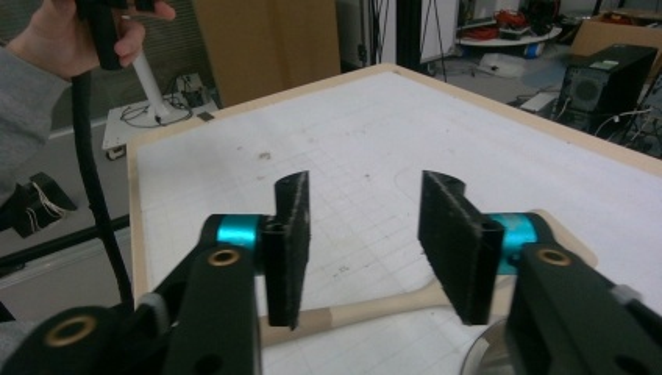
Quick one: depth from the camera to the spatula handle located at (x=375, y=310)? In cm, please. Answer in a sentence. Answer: It's 26 centimeters away.
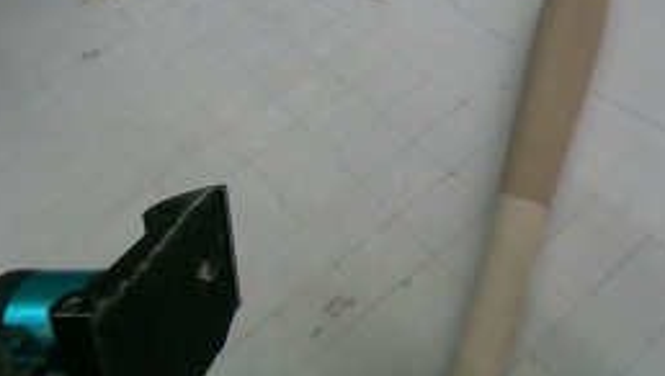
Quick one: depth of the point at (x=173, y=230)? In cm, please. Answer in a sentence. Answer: It's 8 centimeters away.
